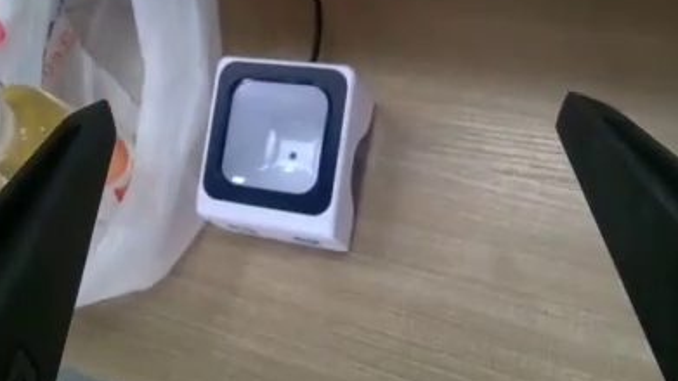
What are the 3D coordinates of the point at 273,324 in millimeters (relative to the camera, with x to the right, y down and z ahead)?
(-44, 89, 383)

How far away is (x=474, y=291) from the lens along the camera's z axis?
0.365 meters

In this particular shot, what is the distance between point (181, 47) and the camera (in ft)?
1.238

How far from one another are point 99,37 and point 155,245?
6.98 inches

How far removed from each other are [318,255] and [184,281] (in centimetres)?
9.8

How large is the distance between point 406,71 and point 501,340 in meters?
0.184

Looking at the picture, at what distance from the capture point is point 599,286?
35.3 centimetres

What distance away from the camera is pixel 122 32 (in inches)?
16.70

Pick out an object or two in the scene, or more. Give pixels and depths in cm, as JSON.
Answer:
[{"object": "scanner", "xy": [278, 154], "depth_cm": 34.0}]

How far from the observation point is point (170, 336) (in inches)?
15.52

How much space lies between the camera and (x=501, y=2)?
1.295 feet

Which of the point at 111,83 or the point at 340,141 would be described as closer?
the point at 340,141

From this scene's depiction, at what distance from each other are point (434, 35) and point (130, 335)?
0.302m

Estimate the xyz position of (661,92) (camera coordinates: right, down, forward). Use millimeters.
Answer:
(200, -62, 366)

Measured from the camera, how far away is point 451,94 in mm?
389

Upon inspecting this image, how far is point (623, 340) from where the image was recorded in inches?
13.64
